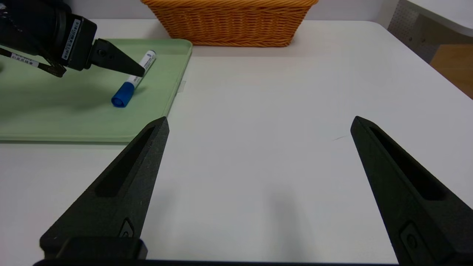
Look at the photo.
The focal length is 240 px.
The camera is 185 millimetres above the work surface.
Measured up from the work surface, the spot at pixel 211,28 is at 36 millimetres.
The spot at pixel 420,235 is 117 millimetres above the work surface.
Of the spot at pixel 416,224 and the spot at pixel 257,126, the spot at pixel 416,224 is higher.
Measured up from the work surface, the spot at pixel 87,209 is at 125 millimetres.
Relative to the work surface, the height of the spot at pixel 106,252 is 128 millimetres.
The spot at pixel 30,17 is 117 millimetres above the work surface.
